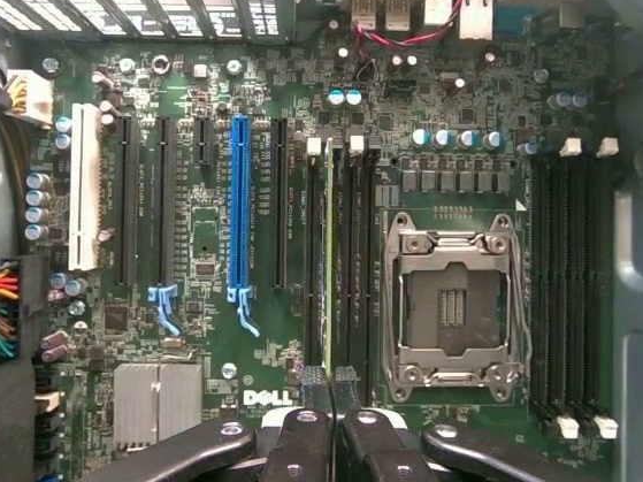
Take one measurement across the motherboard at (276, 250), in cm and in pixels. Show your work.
True size ≈ 32.0 cm
Endpoints: (37, 250), (609, 250)
Size in the image = 609 − 37 = 572 px
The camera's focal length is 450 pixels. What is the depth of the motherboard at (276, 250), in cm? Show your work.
Depth = focal length × true size ÷ size in the image = 450 × 32.0 ÷ 572 = 25.2 cm
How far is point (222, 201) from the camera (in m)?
0.25
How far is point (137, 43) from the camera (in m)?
0.25
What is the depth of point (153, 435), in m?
0.24
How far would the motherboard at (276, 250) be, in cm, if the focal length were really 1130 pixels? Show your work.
Depth = focal length × true size ÷ size in the image = 1130 × 32.0 ÷ 572 = 63.2 cm
